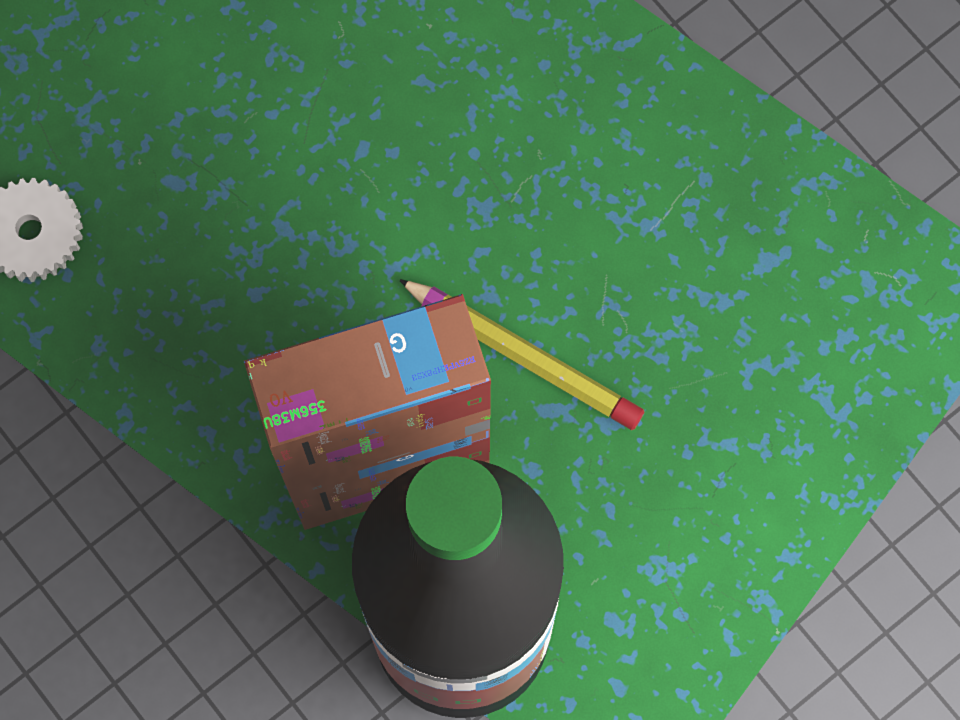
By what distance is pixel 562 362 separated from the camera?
3.455 feet

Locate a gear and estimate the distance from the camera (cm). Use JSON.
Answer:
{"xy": [50, 237], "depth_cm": 106.5}

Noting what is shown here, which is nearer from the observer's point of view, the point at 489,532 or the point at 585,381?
the point at 489,532

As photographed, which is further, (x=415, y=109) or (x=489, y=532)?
(x=415, y=109)

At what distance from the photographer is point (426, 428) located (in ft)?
3.022

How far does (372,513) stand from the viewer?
0.846 metres

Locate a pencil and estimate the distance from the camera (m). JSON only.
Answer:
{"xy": [540, 362], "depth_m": 1.049}

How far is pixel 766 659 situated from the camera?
1028 mm

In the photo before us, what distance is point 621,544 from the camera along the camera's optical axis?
1.040 meters

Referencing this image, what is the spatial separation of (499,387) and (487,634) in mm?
245

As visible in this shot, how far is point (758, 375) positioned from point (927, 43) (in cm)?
17.8

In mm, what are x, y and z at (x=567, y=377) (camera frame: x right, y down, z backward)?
(39, 8, -1047)

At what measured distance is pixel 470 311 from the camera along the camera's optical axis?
1.055 meters

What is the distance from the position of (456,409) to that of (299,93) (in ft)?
0.799

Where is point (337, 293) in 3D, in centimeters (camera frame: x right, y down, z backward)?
(-6.4, -3.0, -106.7)

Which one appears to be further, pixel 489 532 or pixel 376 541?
pixel 376 541

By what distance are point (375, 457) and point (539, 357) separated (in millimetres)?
133

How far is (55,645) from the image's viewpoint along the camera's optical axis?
40.56 inches

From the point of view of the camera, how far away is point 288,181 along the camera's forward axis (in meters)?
1.080
